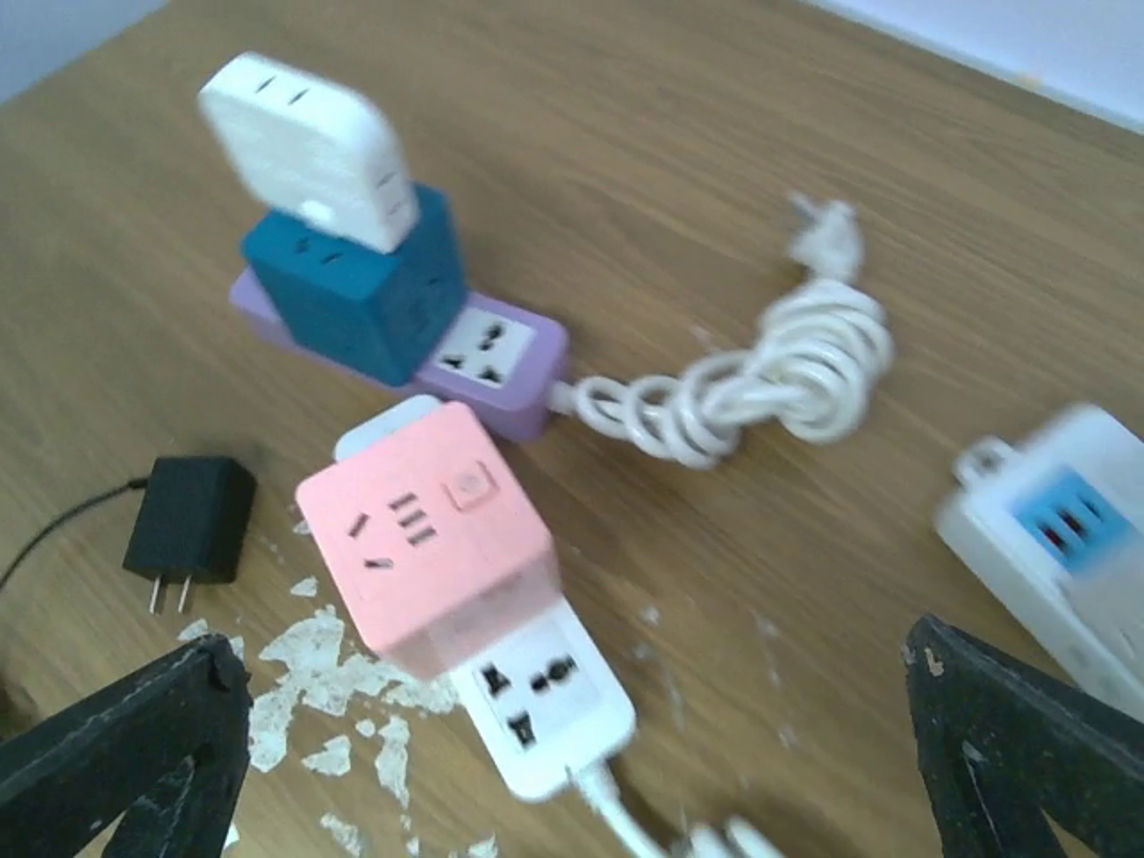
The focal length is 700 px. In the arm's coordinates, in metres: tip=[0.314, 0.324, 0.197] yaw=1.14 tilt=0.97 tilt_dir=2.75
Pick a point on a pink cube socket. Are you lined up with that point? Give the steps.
Pink cube socket: at (435, 544)
Where the gripper would land if lowered vertically: (601, 758)
Offset right in the image ≈ -0.046 m
Offset up in the image ≈ 0.052 m
Image right, in the arm's axes = (cos(yaw), sin(yaw)) = (cos(1.14), sin(1.14)) = (0.418, 0.909)
Image up, in the arm's axes = (-sin(yaw), cos(yaw)) = (-0.909, 0.418)
Move = offset right × image right + offset up × image up = -0.046 × (0.418, 0.909) + 0.052 × (-0.909, 0.418) = (-0.066, -0.020) m
Target = tip + move = (0.314, 0.324) + (-0.066, -0.020) = (0.248, 0.304) m
Distance to move = √((-0.066)² + (-0.020)²) = 0.069 m
Lined up (within 0.02 m)? 0.069 ≥ 0.02, so no
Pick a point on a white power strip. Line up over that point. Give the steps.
White power strip: at (1043, 519)
Where the gripper would land if lowered vertically: (601, 758)
Offset right in the image ≈ 0.165 m
Offset up in the image ≈ 0.079 m
Image right, in the arm's axes = (cos(yaw), sin(yaw)) = (cos(1.14), sin(1.14)) = (0.418, 0.909)
Image up, in the arm's axes = (-sin(yaw), cos(yaw)) = (-0.909, 0.418)
Move = offset right × image right + offset up × image up = 0.165 × (0.418, 0.909) + 0.079 × (-0.909, 0.418) = (-0.003, 0.183) m
Target = tip + move = (0.314, 0.324) + (-0.003, 0.183) = (0.311, 0.507) m
Distance to move = √((-0.003)² + 0.183²) = 0.183 m
Lined up already (within 0.02 m)? 0.183 ≥ 0.02, so no
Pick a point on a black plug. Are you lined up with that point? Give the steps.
Black plug: at (197, 504)
Where the gripper would land if lowered vertically: (601, 758)
Offset right in the image ≈ -0.161 m
Offset up in the image ≈ 0.094 m
Image right, in the arm's axes = (cos(yaw), sin(yaw)) = (cos(1.14), sin(1.14)) = (0.418, 0.909)
Image up, in the arm's axes = (-sin(yaw), cos(yaw)) = (-0.909, 0.418)
Move = offset right × image right + offset up × image up = -0.161 × (0.418, 0.909) + 0.094 × (-0.909, 0.418) = (-0.153, -0.107) m
Target = tip + move = (0.314, 0.324) + (-0.153, -0.107) = (0.161, 0.217) m
Distance to move = √((-0.153)² + (-0.107)²) = 0.187 m
Lined up (within 0.02 m)? 0.187 ≥ 0.02, so no
